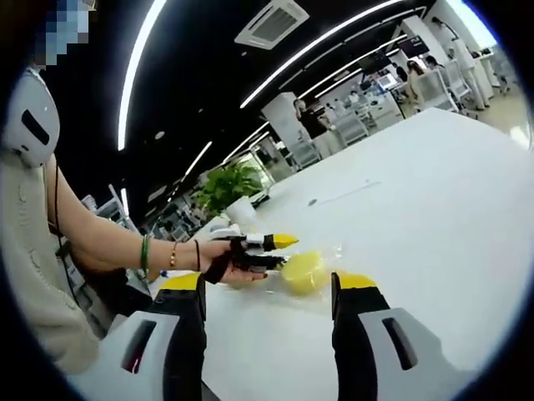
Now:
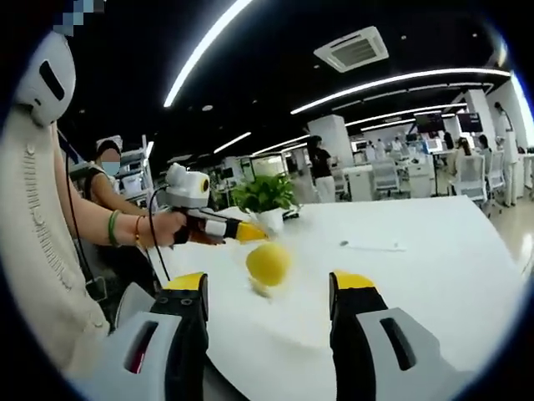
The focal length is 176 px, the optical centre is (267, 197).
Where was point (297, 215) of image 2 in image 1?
[267, 196]
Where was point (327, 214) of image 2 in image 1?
[295, 183]
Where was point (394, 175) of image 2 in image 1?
[359, 124]
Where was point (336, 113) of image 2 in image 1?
[285, 90]
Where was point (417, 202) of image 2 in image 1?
[384, 133]
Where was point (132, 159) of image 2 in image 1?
[110, 212]
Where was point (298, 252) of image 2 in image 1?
[269, 231]
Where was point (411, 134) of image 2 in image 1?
[365, 83]
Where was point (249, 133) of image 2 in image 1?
[210, 142]
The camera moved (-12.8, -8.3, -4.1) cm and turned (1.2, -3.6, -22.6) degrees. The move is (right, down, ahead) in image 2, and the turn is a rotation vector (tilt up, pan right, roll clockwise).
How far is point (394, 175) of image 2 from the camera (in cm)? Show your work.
In image 1: (359, 124)
Lens distortion: too large to triangulate
Depth by eye ≈ 259.0 cm
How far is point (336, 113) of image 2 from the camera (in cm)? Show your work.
In image 1: (285, 90)
Lens distortion: too large to triangulate
Depth by eye ≈ 512.0 cm
